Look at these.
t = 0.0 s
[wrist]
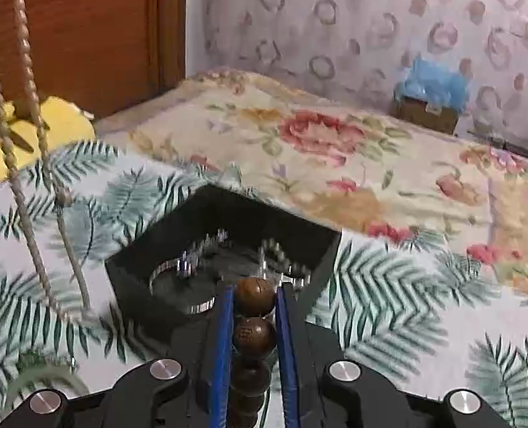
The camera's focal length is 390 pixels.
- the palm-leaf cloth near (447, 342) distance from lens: 28.2 centimeters
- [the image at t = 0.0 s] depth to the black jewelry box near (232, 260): 34.4 centimeters
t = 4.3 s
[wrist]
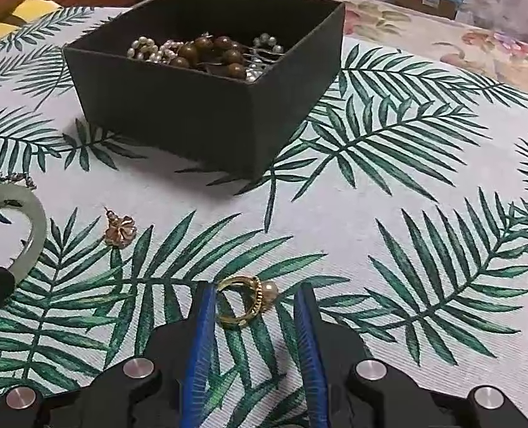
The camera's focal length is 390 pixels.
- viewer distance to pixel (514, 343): 13.4 centimeters
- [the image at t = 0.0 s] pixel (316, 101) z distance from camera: 141.6 centimeters
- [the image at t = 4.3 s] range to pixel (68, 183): 19.8 centimeters
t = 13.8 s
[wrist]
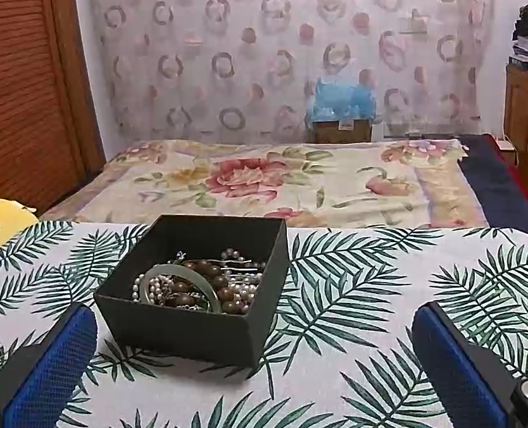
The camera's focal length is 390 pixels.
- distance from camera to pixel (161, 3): 195.1 centimeters
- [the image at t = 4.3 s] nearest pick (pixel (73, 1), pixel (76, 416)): Pixel (76, 416)
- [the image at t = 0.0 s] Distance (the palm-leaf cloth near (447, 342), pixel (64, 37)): 115.9 centimeters
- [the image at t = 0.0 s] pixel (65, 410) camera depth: 6.4 centimeters
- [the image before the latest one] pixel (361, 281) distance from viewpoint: 15.8 centimeters
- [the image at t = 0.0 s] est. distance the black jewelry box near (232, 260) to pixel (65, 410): 28.0 centimeters
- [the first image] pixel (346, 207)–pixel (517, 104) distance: 147.0 centimeters
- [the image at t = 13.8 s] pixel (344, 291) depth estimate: 34.2 centimeters
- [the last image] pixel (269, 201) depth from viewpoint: 114.7 centimeters
